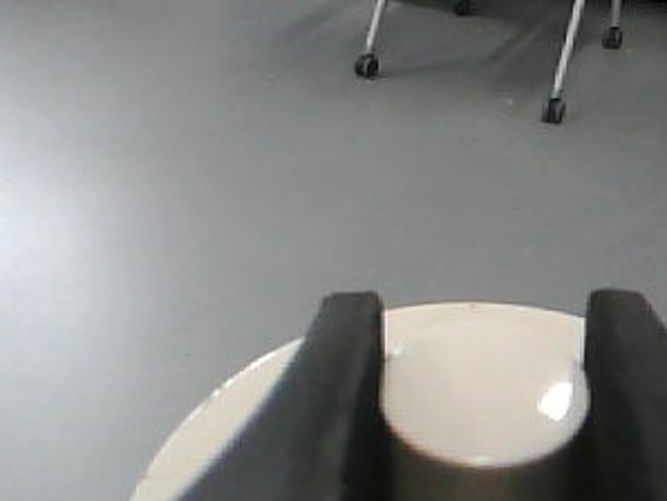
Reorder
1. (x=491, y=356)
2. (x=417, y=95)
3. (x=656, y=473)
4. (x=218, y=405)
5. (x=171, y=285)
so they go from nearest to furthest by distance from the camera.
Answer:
(x=656, y=473)
(x=491, y=356)
(x=218, y=405)
(x=171, y=285)
(x=417, y=95)

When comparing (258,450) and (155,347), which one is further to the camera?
(155,347)

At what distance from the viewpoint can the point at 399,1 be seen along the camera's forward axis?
3.190 meters

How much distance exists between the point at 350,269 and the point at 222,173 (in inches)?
17.47

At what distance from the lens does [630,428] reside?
9.6 centimetres

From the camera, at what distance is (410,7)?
3.132m

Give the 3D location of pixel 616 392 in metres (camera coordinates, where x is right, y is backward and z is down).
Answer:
(0.026, -0.102, 0.013)

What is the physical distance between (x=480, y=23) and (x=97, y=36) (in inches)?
40.14

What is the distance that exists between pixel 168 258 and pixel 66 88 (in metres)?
0.823

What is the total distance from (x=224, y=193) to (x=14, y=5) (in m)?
1.284

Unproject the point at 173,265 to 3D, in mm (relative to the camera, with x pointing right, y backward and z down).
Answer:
(-275, -2003, 22)

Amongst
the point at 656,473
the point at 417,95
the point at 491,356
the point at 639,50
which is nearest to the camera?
the point at 656,473

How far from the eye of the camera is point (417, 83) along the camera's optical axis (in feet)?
8.747

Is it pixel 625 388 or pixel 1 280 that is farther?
pixel 1 280

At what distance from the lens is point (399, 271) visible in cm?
197.1

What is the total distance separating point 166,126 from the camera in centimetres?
247.7

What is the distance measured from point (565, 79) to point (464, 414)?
267.5 centimetres

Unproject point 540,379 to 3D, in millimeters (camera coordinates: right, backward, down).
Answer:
(21, -113, 13)

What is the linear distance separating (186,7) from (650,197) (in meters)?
1.536

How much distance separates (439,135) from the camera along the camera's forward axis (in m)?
2.428

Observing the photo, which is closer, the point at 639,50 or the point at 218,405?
the point at 218,405

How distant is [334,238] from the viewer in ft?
6.781

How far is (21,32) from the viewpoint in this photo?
2971 mm
